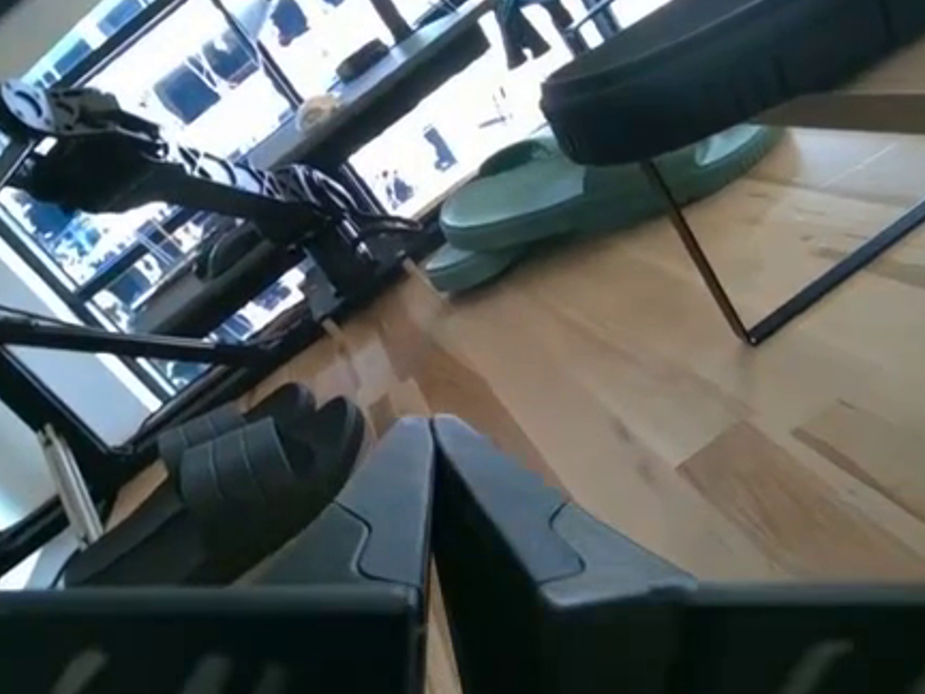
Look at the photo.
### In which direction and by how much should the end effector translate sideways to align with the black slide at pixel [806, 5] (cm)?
9.7 centimetres right

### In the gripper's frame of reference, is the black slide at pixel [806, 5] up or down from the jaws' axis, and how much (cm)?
7.0 centimetres up

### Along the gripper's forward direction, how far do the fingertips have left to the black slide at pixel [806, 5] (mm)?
about 89 millimetres

